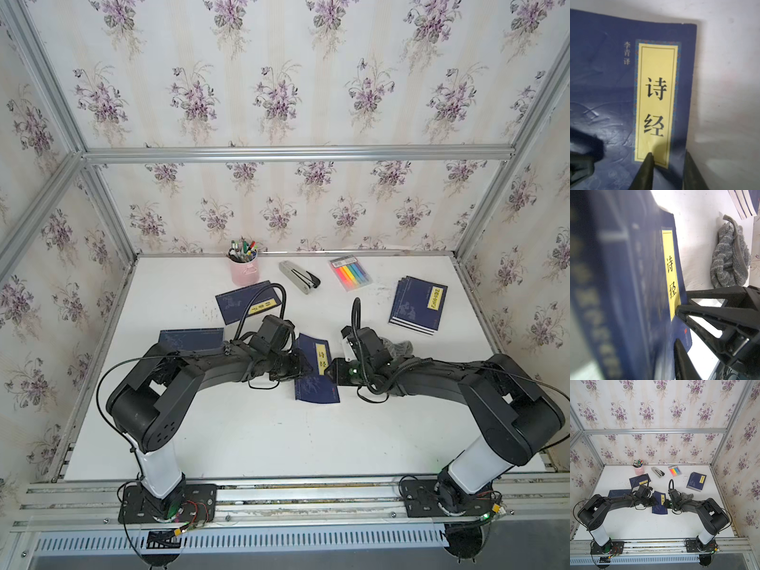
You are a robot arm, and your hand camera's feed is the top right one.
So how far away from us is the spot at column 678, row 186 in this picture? 9.2 centimetres
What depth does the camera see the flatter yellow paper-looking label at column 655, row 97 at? 9.0 centimetres
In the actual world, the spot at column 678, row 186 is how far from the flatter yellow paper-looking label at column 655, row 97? 6.7 centimetres
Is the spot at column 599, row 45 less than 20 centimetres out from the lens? yes
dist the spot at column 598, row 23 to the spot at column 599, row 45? 1.4 centimetres
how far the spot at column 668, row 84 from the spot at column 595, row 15 7.2 centimetres
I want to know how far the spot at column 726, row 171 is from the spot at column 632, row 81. 9.0 centimetres
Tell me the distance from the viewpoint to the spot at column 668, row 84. 8.7 centimetres
